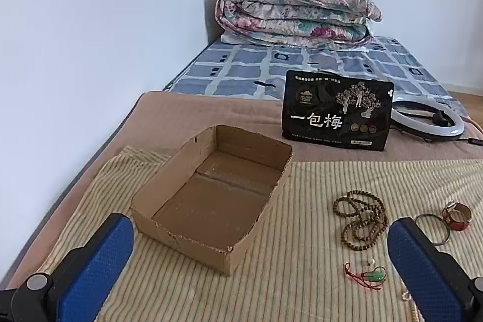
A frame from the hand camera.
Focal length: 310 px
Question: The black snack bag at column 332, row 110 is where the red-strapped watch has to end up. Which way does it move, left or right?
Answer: left

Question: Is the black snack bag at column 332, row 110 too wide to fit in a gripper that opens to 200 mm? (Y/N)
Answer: N

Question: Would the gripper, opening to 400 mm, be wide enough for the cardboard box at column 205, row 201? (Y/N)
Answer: Y

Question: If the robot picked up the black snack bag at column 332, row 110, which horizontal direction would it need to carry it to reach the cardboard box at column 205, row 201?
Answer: left

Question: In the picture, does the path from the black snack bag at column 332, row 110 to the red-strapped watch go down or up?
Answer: down

